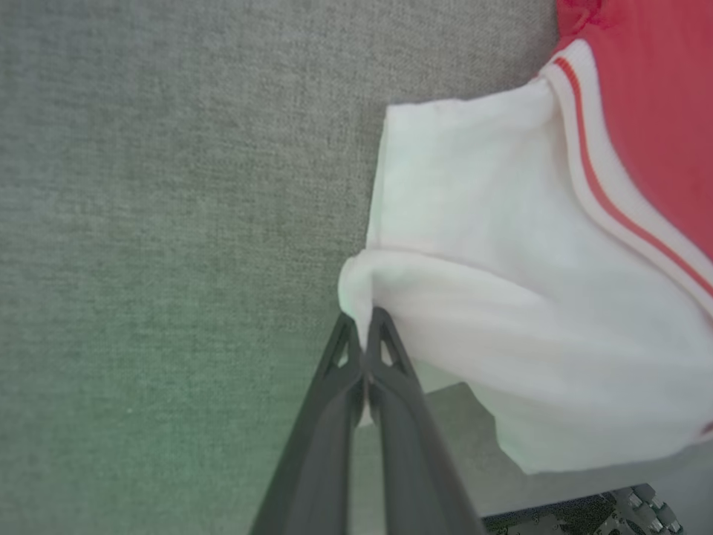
Operator: The point at (385, 21): more than 20 centimeters from the lens or not?
Robot: No.
Operator: How far into the scene is the point at (427, 284), counting from the camera (cm)?
Robot: Around 10.0 centimeters.
Operator: What is the depth value of the point at (128, 428) (cm)?
Robot: Around 9.6 centimeters.
Operator: How far off is the point at (10, 388) from the point at (297, 207) (cm)?
Robot: Around 8.1 centimeters.
Operator: distance camera the point at (353, 50)
[cm]
Robot: Around 9.1 centimeters.
Operator: Measure the straight-line distance from the point at (92, 109) to the point at (128, 428). [cm]
Robot: Around 7.9 centimeters.
Operator: What depth would a depth sensor at the camera report for the point at (297, 207) (cm)?
Robot: Around 9.4 centimeters.
